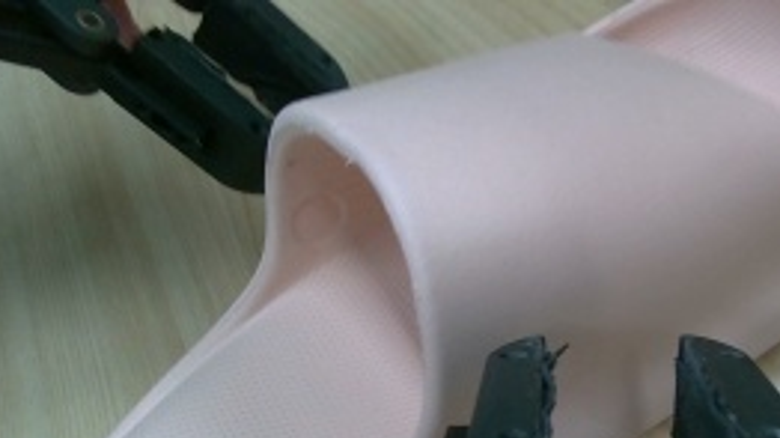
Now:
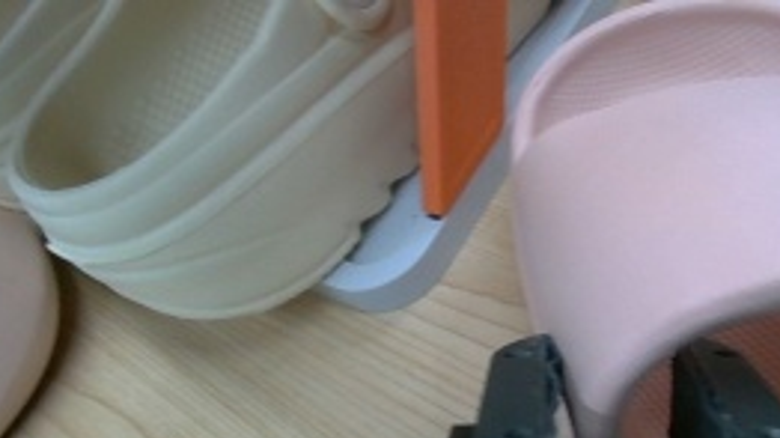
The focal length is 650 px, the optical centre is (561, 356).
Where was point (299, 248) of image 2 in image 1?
out of view
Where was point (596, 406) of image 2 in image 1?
moved
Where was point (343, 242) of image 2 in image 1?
out of view
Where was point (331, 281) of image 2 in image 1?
out of view
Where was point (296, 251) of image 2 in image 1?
out of view
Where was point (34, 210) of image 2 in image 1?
out of view
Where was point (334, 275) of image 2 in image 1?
out of view
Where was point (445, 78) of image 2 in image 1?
out of view
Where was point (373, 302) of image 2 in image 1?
out of view
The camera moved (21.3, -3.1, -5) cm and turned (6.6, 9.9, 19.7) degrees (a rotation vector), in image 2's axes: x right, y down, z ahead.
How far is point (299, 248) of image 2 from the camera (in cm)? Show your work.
Same point in image 1: out of view, so can't triangulate
Depth by eye ≈ 17.9 cm
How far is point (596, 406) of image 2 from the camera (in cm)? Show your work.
Same point in image 1: it moved, so can't triangulate
Depth by eye ≈ 8.5 cm
